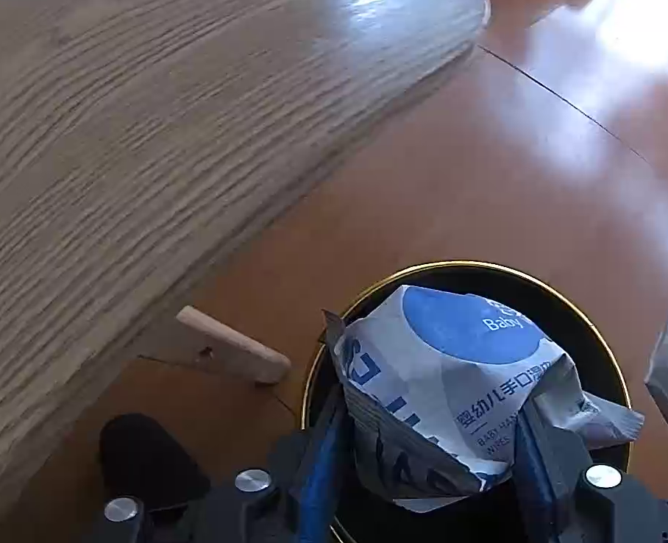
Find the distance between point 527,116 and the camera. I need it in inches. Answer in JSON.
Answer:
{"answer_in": 30.7}
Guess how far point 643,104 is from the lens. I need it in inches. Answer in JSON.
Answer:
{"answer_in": 33.8}
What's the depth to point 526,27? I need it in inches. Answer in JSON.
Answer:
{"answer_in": 37.3}
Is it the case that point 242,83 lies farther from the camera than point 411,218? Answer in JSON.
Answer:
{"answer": false}
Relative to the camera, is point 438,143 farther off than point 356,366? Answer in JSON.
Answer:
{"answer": true}
